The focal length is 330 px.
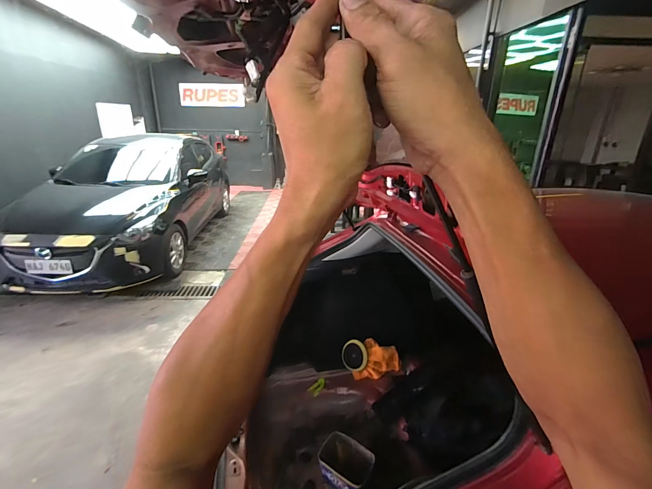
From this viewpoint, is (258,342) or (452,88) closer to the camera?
(452,88)

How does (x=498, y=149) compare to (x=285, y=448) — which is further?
(x=285, y=448)

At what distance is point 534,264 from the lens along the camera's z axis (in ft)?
0.77

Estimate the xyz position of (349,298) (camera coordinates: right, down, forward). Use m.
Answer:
(0.127, 0.299, 1.839)

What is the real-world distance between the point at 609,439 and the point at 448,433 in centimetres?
120.4

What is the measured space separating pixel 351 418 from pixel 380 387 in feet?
0.64

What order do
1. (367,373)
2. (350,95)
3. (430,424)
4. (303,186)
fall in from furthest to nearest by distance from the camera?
(367,373) > (430,424) > (303,186) > (350,95)

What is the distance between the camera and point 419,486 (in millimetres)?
615

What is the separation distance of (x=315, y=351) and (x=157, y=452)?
176.7 cm

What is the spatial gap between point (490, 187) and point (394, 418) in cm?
153.5

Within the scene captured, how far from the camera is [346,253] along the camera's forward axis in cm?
153.0

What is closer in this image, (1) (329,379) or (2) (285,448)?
(2) (285,448)

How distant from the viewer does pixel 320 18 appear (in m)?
0.23

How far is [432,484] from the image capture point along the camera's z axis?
1.994 feet

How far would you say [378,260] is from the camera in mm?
1706

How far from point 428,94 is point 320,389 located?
1.66m

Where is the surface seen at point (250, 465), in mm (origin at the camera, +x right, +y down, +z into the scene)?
(-287, 837, 1256)

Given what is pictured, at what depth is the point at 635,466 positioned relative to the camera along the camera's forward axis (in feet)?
0.72

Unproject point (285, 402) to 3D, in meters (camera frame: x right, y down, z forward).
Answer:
(-0.199, 0.771, 1.618)

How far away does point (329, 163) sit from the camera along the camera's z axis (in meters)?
0.21

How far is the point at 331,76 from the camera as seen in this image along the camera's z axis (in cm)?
20.3

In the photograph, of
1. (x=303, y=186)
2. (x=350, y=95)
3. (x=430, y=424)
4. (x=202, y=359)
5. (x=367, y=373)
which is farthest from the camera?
(x=367, y=373)

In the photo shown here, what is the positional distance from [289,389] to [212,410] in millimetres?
1513
